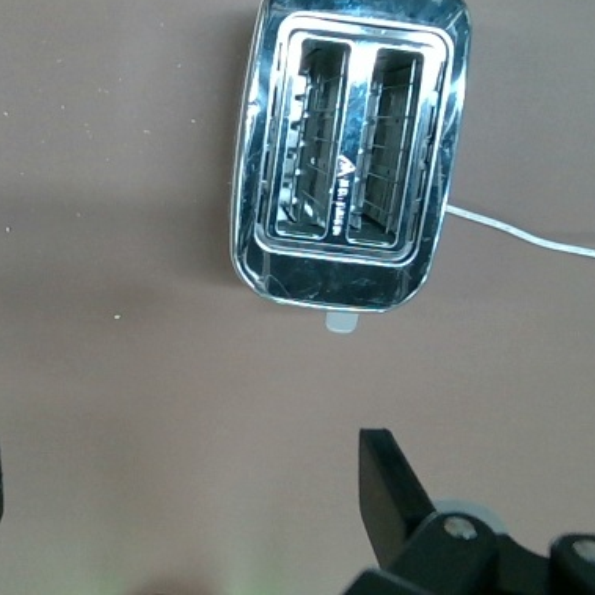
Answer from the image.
Q1. Sideways move to line up with the toaster located at (352, 179), please. Reply in plain English. Write "NOT_FOUND" for anything that's not in the picture.
A1. Best guess: 4.2 inches right.

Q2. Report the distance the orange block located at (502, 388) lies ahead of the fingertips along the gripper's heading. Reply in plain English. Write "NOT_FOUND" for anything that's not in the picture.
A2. NOT_FOUND

